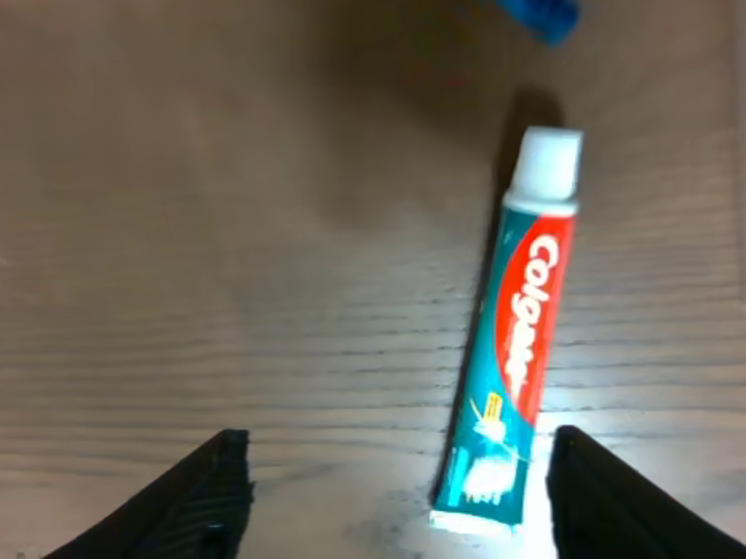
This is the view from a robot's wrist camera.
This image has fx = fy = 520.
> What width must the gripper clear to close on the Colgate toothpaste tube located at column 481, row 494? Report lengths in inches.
0.9 inches
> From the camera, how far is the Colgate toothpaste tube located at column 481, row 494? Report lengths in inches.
7.0 inches
